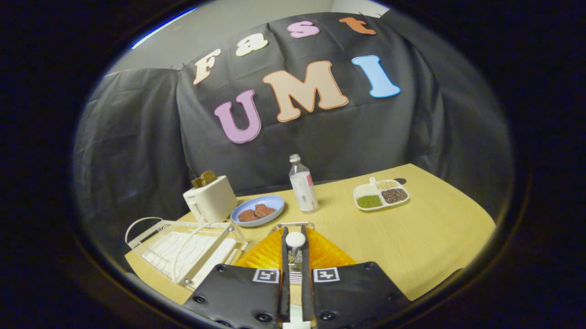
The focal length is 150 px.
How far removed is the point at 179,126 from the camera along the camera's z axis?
2.700 feet

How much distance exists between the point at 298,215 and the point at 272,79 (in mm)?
761

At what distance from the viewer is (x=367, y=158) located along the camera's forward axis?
0.641m

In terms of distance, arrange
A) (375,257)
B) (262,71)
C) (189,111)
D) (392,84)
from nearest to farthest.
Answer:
(375,257)
(392,84)
(262,71)
(189,111)

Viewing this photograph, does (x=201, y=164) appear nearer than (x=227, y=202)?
No

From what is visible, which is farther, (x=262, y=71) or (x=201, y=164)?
(x=201, y=164)

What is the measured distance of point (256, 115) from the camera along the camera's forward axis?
0.745 metres

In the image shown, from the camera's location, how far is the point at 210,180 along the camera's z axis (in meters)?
0.563

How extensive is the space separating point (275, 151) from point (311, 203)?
465 millimetres

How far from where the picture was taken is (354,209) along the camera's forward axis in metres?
0.367

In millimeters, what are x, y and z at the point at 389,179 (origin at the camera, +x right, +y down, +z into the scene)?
(327, 35, 458)

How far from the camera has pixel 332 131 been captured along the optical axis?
0.675 m

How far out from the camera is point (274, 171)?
82.8 centimetres

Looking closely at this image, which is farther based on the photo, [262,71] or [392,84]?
[262,71]

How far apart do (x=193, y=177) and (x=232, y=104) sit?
0.651 m

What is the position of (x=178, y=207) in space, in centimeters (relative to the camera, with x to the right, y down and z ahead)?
(-79.1, 28.1, 74.2)

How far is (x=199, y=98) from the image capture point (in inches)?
30.70

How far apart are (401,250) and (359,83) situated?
0.757 meters

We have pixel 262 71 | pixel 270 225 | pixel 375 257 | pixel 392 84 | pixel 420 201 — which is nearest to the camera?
pixel 375 257

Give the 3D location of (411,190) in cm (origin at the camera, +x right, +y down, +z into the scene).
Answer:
(33.7, 6.7, 34.4)

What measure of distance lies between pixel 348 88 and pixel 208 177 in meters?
0.790

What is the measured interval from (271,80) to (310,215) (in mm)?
766

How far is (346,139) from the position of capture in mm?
664
